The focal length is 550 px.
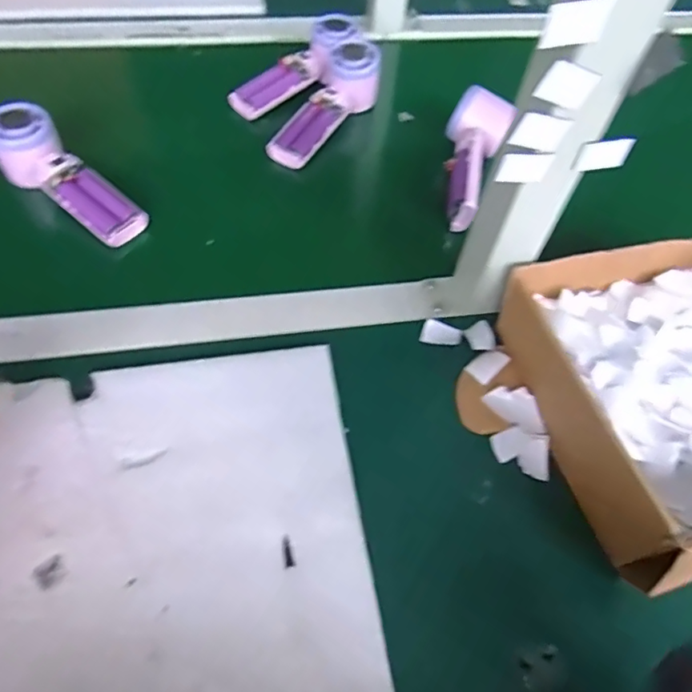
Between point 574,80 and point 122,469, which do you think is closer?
point 574,80

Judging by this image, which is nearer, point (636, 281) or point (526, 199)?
point (526, 199)

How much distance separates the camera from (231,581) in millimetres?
338

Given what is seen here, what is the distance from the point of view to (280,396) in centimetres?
40.4

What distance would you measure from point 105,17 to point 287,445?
59.8cm

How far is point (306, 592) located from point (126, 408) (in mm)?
180

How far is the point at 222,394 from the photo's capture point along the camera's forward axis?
0.40 meters

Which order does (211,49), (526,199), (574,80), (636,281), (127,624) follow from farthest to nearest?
1. (211,49)
2. (636,281)
3. (526,199)
4. (127,624)
5. (574,80)

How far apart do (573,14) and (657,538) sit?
0.28 m

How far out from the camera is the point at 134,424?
15.27 inches

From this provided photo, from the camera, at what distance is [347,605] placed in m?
0.33

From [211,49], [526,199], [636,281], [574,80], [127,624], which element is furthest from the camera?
[211,49]

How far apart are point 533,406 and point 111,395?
313mm

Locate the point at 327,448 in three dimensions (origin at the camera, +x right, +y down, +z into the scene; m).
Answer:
(-0.013, 0.073, 0.387)

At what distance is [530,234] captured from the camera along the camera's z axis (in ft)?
1.30

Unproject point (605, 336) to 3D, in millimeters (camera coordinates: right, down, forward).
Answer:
(203, -7, 428)

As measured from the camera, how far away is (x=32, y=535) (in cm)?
34.6

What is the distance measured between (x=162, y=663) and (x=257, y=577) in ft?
0.22

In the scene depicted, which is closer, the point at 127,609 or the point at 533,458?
the point at 127,609

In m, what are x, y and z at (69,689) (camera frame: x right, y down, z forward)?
(-0.152, 0.189, 0.302)

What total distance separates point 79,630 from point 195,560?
0.07 meters

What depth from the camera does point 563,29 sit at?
10.57 inches

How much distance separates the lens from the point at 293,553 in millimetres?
349
